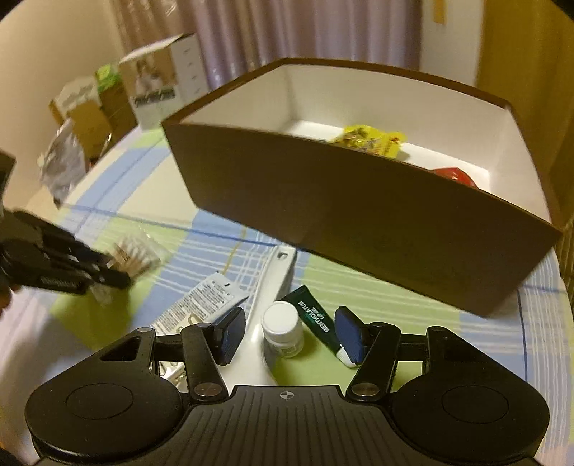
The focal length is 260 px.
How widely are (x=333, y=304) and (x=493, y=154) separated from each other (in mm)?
301

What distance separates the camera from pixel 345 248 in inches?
8.39

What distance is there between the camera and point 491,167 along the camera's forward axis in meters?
0.278

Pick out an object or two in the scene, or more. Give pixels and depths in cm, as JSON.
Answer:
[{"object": "yellow packet", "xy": [370, 138], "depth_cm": 32.1}, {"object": "bag", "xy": [90, 115], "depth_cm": 79.7}, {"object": "brown box", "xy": [359, 215], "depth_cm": 17.8}, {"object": "small white bottle", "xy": [283, 333], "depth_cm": 15.5}, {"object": "green Mentholatum tube", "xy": [312, 312], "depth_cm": 19.7}]

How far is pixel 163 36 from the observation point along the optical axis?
42.29 inches

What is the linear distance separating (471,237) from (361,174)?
0.257ft

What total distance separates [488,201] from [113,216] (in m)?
0.404

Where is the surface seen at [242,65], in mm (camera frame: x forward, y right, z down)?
(1160, -223, -969)

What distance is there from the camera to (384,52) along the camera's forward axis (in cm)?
91.0

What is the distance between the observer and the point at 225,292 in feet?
0.727

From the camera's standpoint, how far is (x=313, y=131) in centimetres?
37.8

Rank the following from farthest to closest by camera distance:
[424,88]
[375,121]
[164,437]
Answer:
[375,121] → [424,88] → [164,437]

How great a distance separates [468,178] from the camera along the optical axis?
0.794 ft

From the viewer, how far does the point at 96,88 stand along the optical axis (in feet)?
2.430

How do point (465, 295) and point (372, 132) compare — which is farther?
point (372, 132)

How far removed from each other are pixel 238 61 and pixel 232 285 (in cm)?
137.6

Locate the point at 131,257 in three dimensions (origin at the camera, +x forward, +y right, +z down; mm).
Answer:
(262, -169, 9)

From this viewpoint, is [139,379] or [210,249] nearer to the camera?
[139,379]
